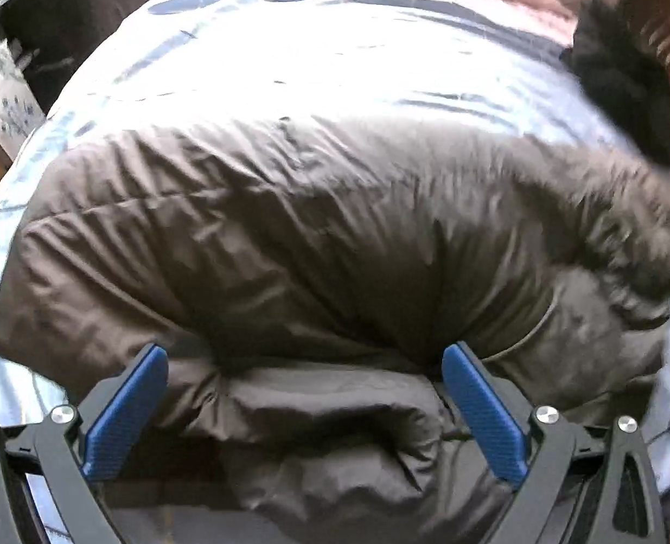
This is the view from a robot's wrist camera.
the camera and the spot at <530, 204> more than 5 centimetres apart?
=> Yes
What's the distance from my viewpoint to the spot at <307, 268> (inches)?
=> 5 inches
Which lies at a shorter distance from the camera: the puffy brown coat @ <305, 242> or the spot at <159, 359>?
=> The spot at <159, 359>
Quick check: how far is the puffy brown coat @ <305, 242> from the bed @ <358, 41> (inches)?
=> 15 inches
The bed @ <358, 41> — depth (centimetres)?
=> 36 centimetres
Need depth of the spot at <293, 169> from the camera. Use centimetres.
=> 12 centimetres
